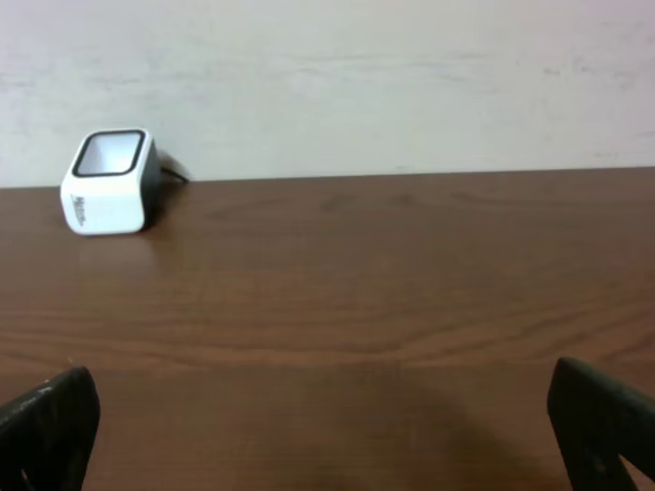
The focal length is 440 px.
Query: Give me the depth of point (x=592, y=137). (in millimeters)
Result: Approximately 592 millimeters.
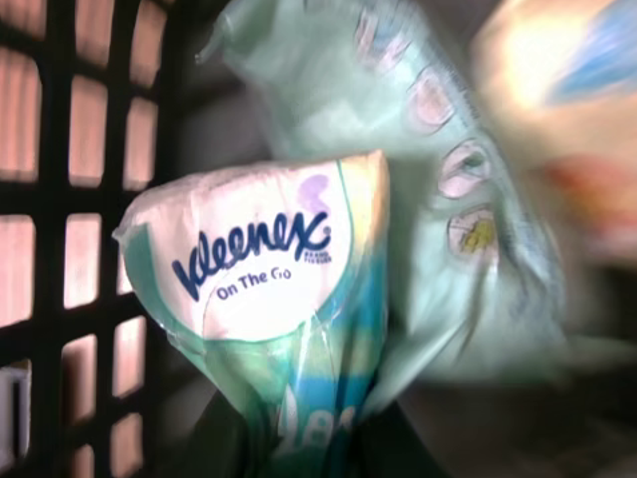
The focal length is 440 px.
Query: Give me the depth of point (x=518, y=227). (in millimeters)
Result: Approximately 112 millimeters.
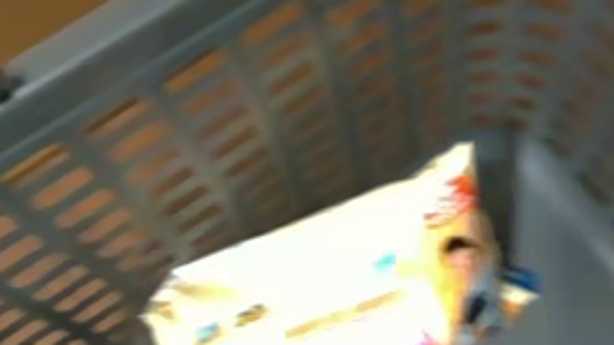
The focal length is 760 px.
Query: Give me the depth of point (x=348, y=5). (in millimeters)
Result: Approximately 318 millimeters.
